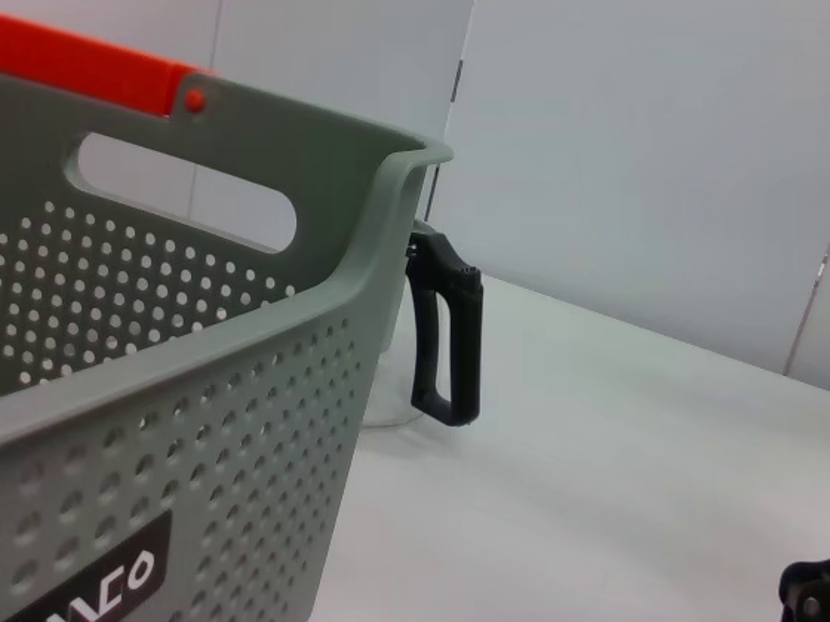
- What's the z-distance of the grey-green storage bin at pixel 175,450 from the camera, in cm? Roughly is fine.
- ~20 centimetres
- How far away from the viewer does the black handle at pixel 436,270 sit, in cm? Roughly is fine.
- ~50 centimetres
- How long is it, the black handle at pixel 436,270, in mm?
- ~111 millimetres
